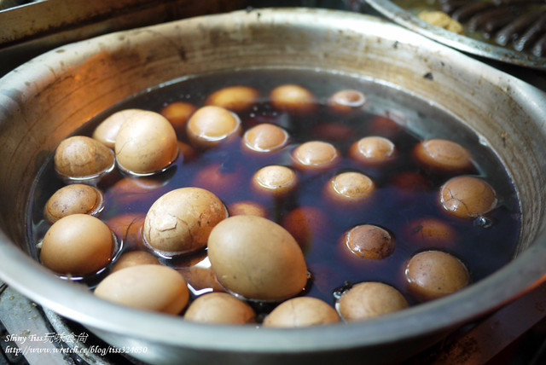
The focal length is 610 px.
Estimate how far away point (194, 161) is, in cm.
41.3
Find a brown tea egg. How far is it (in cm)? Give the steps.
Pixel: (257, 258)
Edge pixels: (211, 232), (304, 286)
Apparent span = sqrt((304 - 211)^2 + (286 - 232)^2) = 108 px
Actual span: about 5.5 cm
Distance = focal length * actual span / apparent span = 610 * 5.5 / 108 = 31.1 cm
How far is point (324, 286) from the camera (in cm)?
33.1
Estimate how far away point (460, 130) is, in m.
0.454
